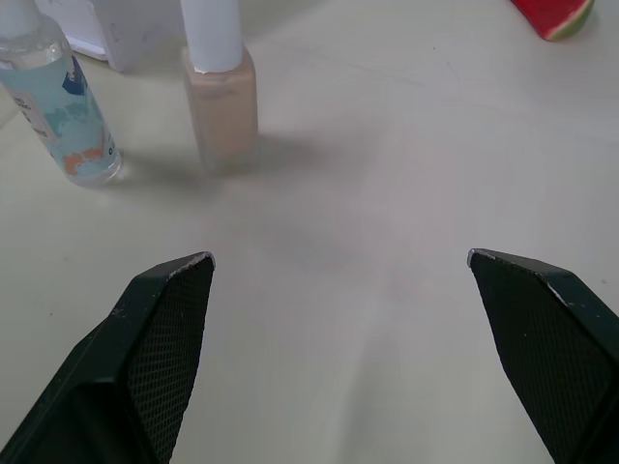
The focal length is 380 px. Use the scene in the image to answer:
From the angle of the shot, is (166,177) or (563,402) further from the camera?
(166,177)

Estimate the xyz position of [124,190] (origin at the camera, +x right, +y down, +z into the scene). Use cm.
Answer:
(-10.7, -2.2, 22.1)

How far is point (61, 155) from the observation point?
20.2cm

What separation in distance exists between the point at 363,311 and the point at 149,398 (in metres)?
0.136

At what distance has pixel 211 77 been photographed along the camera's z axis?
189mm

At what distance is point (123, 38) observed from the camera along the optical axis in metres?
0.265

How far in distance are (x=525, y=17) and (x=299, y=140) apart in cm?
29.6

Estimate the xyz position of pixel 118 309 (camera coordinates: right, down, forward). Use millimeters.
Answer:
(-33, 14, 66)

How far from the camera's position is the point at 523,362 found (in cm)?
7.7

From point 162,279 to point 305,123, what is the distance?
21.2 cm

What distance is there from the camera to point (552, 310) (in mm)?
68

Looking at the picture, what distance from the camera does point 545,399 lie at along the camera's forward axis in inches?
2.78

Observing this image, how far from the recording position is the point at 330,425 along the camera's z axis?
15.8 centimetres

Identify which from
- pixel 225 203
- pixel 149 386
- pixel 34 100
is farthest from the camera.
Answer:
pixel 225 203

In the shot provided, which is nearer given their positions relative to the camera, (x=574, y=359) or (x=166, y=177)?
(x=574, y=359)

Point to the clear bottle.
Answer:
[61, 115]

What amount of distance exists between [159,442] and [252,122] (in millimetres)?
181

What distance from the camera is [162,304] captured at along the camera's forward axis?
0.068 m

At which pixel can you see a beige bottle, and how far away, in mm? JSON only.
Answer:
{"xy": [220, 97], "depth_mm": 195}
